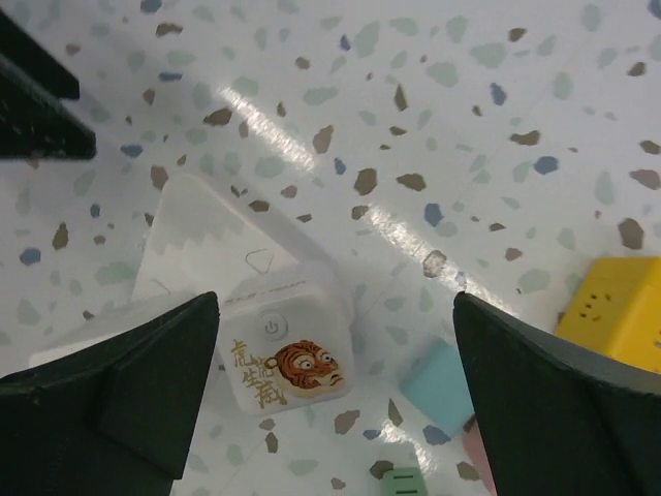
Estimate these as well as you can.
Question: An arrow drawn on the photo from the teal cube seen at (439, 388) to the white socket block seen at (196, 238) points which way horizontally, right or left?
Answer: Left

Question: If this image is rotated 90 degrees clockwise, would the teal cube seen at (439, 388) end up below or above the gripper?
Answer: Below

Question: If the white socket block seen at (196, 238) were pushed to the right in the image, would it end up nearer the photo's centre?
Answer: Yes

